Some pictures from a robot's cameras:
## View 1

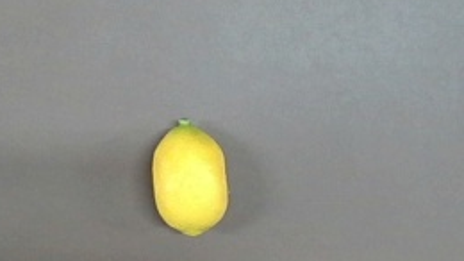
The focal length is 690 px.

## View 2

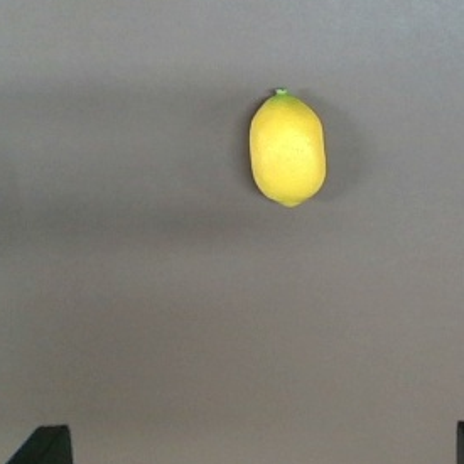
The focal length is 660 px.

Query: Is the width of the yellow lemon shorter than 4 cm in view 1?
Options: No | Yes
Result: No
